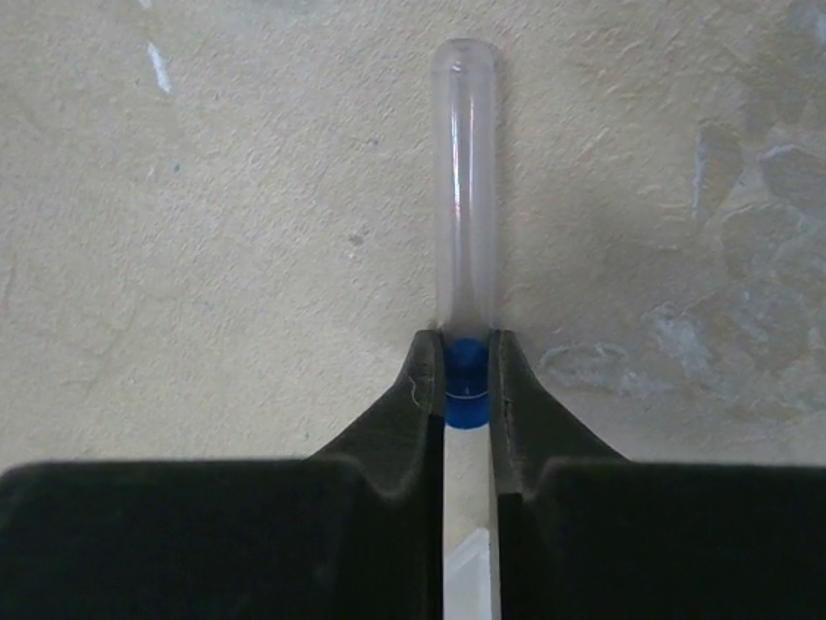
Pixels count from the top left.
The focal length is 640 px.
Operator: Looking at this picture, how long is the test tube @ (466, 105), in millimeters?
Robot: Approximately 87 mm.
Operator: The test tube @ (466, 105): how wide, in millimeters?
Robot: Approximately 13 mm.
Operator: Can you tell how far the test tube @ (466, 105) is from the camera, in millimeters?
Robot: Approximately 130 mm.
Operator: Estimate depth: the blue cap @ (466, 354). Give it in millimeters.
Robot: Approximately 148 mm.
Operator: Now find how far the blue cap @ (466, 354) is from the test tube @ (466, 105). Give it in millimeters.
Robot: Approximately 55 mm.
